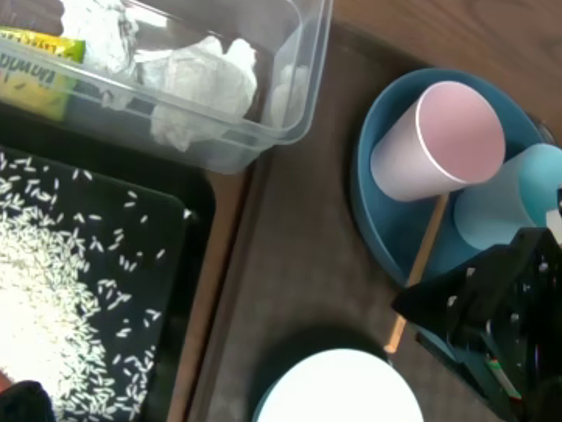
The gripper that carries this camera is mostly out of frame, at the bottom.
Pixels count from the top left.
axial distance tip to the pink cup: 263 mm
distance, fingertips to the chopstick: 310 mm
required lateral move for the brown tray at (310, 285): right
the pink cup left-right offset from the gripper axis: 103 mm right
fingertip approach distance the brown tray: 251 mm
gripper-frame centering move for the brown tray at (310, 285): 17 mm right, 135 mm down
